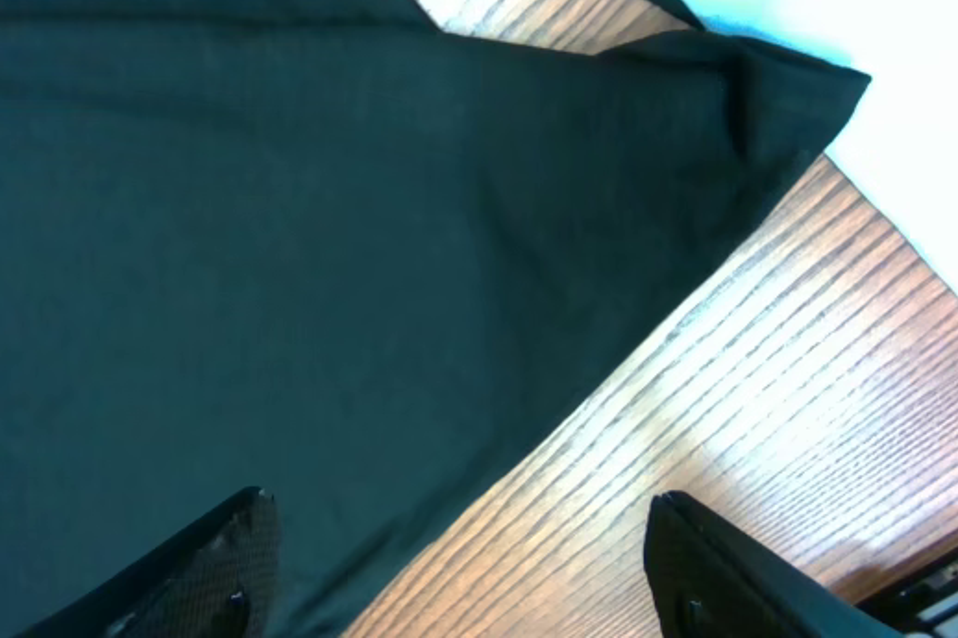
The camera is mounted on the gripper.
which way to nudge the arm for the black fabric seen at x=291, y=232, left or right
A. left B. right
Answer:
A
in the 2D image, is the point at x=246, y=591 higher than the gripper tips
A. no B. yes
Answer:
A
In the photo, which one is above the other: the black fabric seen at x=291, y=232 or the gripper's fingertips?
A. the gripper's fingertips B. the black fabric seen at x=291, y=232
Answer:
B
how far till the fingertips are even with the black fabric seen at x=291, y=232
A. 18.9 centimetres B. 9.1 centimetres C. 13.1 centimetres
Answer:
A
